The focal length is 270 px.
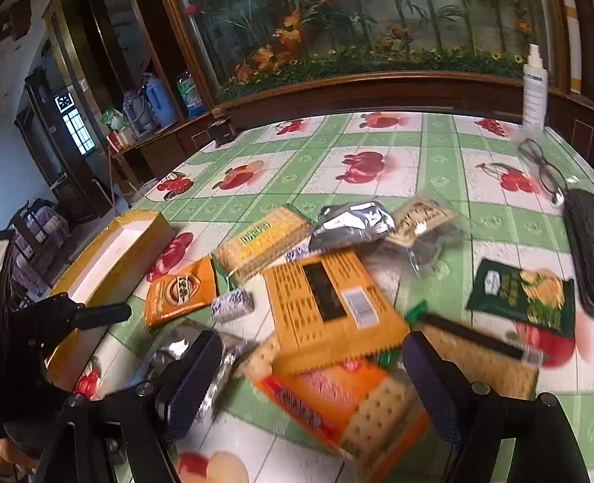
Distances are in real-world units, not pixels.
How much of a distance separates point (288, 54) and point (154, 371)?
1.331 metres

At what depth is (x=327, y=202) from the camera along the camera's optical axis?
30.4 centimetres

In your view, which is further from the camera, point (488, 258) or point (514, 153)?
point (514, 153)

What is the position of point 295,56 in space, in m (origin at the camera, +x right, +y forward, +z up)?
(-0.020, 1.065, 0.883)

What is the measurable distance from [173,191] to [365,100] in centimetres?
93.9

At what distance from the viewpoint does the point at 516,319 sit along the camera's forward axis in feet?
0.445

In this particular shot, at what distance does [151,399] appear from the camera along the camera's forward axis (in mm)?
65

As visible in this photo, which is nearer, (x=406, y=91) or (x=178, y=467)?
(x=178, y=467)

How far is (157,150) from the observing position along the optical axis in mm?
1496

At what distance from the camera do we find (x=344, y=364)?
0.144 m

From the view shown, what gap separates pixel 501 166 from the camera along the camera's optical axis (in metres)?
0.271

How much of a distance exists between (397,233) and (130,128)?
208.1 cm

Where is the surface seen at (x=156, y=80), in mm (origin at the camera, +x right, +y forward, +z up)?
(-892, 1304, 1027)

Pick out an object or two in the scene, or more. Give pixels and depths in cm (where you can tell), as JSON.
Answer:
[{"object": "yellow pack", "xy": [330, 305], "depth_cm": 15.9}, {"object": "orange cracker pack", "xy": [347, 401], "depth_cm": 12.8}, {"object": "spray bottle", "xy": [535, 86]}, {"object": "green chip bag", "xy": [526, 294], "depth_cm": 14.1}, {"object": "tray", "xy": [153, 229], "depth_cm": 31.6}]

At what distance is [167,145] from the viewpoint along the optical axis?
4.709 feet

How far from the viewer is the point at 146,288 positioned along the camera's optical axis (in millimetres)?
291

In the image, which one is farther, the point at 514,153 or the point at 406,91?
the point at 406,91

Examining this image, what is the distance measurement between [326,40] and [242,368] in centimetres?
131.0
